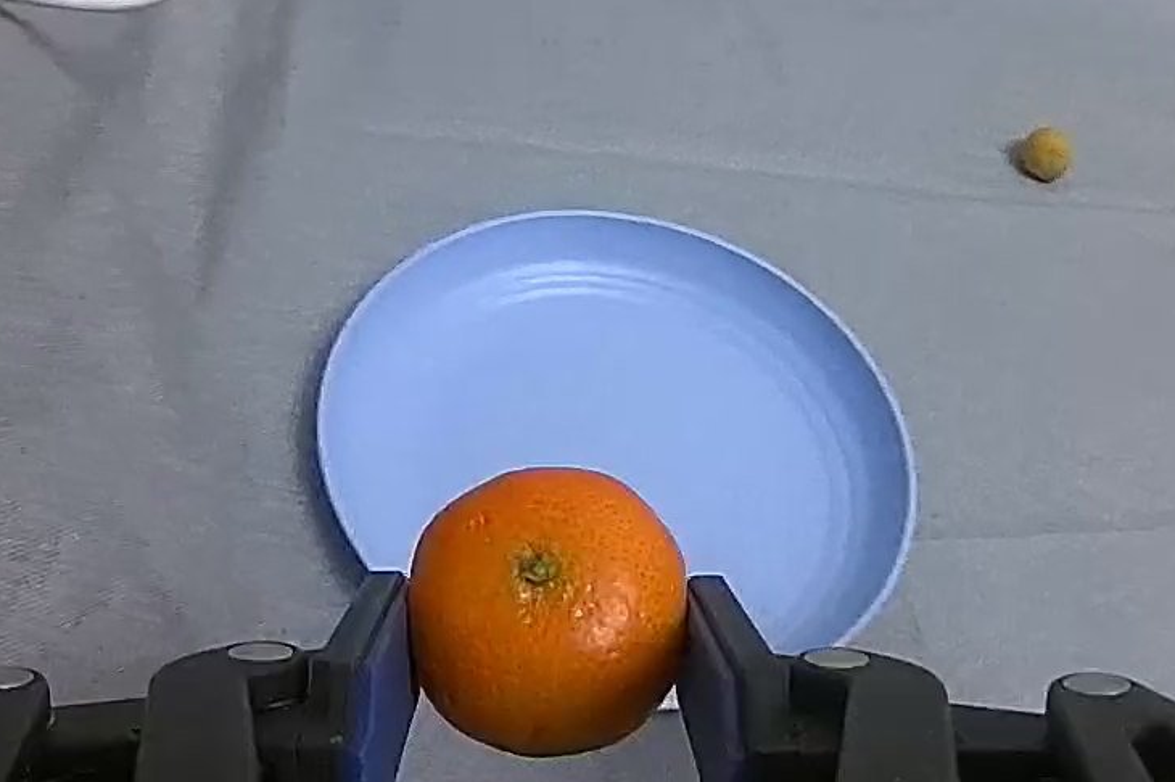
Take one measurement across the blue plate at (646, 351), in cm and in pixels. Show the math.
Physical size ≈ 20.2 cm
Opposite edges: (331, 356), (913, 475)
Size in the image = sqrt((913 - 331)^2 + (475 - 356)^2) = 594 px
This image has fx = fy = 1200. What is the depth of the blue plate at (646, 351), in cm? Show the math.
Depth = focal length * physical size / size in the image = 1200 * 20.2 / 594 = 40.8 cm
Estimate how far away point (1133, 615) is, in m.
0.399
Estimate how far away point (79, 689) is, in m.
0.256
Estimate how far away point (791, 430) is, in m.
0.423
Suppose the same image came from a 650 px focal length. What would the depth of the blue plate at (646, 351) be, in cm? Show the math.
Depth = focal length * physical size / size in the image = 650 * 20.2 / 594 = 22.1 cm
